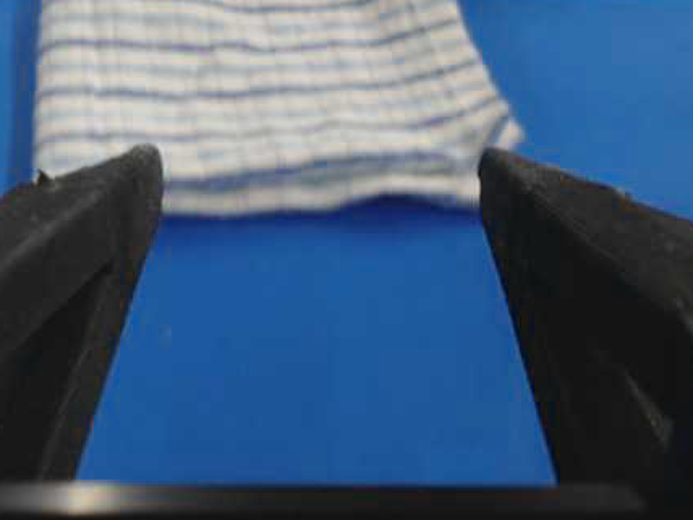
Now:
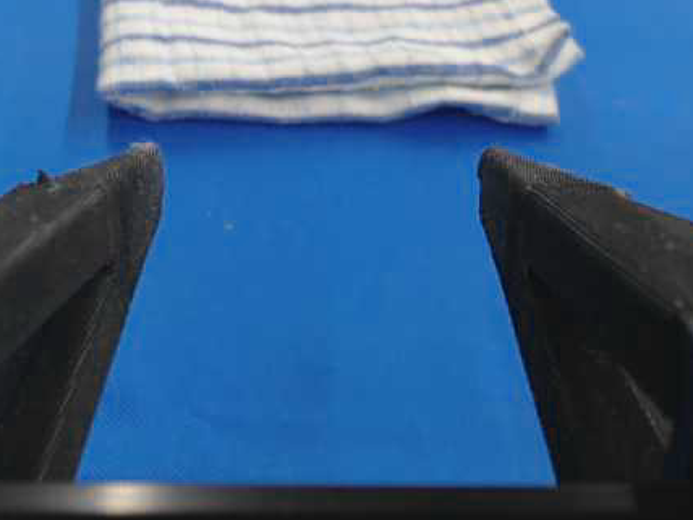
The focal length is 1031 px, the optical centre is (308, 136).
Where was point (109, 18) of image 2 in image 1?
[43, 113]
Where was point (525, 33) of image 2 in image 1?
[467, 112]
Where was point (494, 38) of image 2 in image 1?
[436, 118]
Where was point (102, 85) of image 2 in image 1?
hidden
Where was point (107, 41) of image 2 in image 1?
[41, 139]
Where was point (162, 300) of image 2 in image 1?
[98, 419]
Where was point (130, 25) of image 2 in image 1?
[64, 121]
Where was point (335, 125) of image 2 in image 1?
[276, 217]
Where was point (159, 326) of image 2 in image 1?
[94, 448]
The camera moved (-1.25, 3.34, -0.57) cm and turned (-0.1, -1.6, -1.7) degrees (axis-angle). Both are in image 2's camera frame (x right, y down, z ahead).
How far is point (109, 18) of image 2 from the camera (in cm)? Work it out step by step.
In image 1: (43, 113)
Lens distortion: small
Corrected for the turn = (43, 113) rotated by (0.1, 1.6, 1.7) degrees = (74, 104)
Disparity in y = 104 − 18 = 86 px
Pixels from centre = 104 − 136 = -32 px
Depth = (focal length × move down − pixels from centre × move ahead) ÷ disparity = (1031 × 3.34 − (-32) × (-0.57)) ÷ 86 = (3443.54 − 18.24) ÷ 86 = 3425.3 ÷ 86 = 39.8 cm
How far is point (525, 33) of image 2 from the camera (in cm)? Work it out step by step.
In image 1: (467, 112)
Lens distortion: small
Corrected for the turn = (467, 112) rotated by (0.1, 1.6, 1.7) degrees = (497, 115)
Disparity in y = 115 − 33 = 82 px
Pixels from centre = 115 − 136 = -21 px
Depth = (focal length × move down − pixels from centre × move ahead) ÷ disparity = (1031 × 3.34 − (-21) × (-0.57)) ÷ 82 = (3443.54 − 11.97) ÷ 82 = 3431.57 ÷ 82 = 41.8 cm
